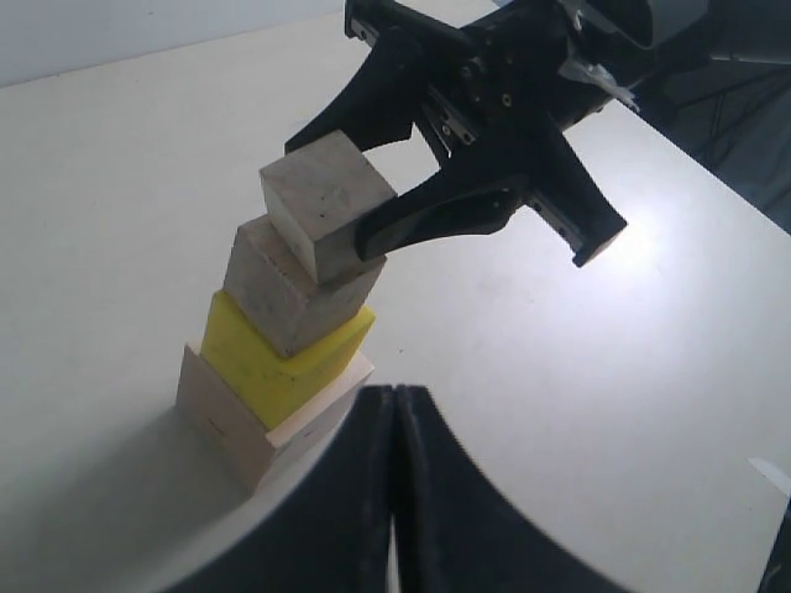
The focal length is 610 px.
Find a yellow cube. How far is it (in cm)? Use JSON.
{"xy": [273, 383], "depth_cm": 29.8}
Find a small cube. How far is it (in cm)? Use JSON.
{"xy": [323, 185], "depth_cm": 23.7}
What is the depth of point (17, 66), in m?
0.514
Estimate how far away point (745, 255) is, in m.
0.733
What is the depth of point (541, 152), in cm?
23.1
